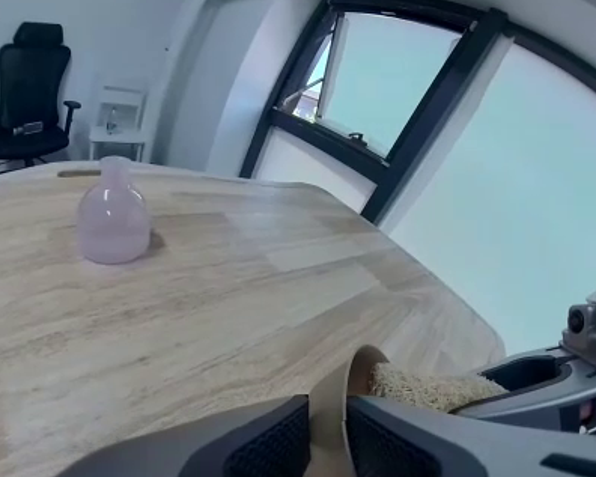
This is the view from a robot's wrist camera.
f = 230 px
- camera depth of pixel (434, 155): 0.880 m
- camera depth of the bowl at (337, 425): 0.081 m
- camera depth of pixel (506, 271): 0.687 m
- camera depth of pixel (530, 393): 0.067 m
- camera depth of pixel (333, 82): 1.422 m
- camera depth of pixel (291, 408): 0.082 m
